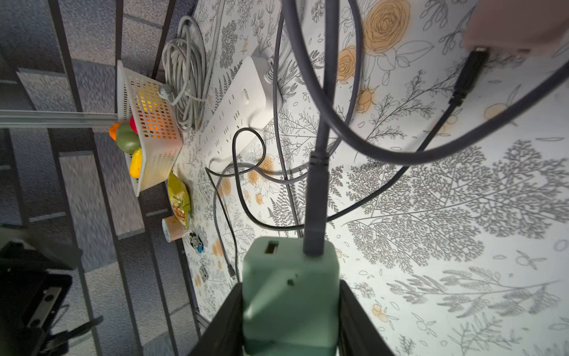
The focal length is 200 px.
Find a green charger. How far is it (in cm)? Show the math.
Position in the image: (291, 283)
Opposite edges: (242, 296), (339, 296)
Apparent span = 339 - 242 = 97 px
Actual span ~ 3.9 cm
Depth = focal length * actual span / apparent span = 200 * 3.9 / 97 = 8.0 cm
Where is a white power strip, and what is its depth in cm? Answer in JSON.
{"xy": [246, 106], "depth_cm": 27.6}
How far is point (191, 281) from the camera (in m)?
0.799
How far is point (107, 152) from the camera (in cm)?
71.8
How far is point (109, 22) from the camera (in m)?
0.425
